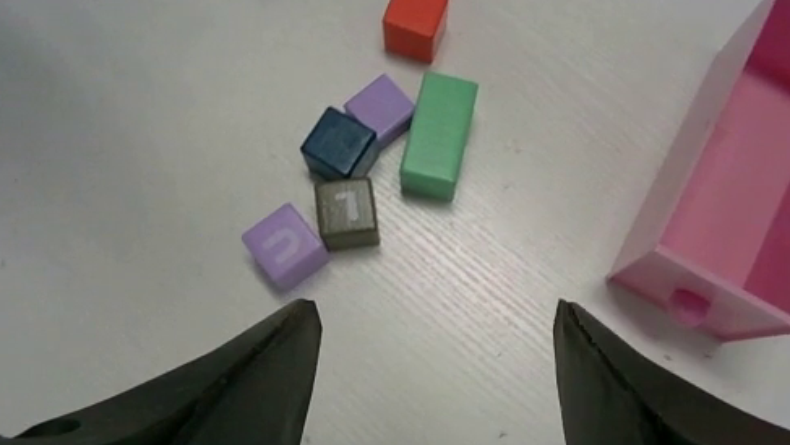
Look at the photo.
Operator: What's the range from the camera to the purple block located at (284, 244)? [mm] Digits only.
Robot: 311
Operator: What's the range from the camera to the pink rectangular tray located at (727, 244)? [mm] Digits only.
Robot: 357
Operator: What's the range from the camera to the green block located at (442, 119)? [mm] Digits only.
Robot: 331
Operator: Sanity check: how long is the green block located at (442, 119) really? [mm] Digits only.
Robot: 64
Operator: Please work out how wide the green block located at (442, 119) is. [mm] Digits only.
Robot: 29
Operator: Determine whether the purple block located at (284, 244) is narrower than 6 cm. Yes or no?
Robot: yes
